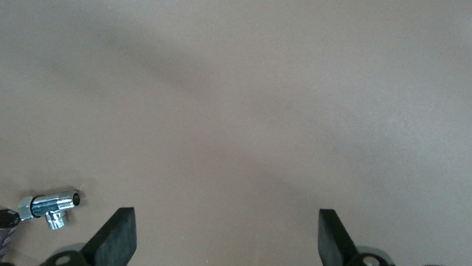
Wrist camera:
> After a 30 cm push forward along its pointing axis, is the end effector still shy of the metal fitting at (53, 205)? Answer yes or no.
no
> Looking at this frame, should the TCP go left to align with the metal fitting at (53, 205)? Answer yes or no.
yes
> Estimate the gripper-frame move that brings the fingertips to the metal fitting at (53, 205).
19.8 cm to the left, 5.8 cm down and 16.4 cm forward
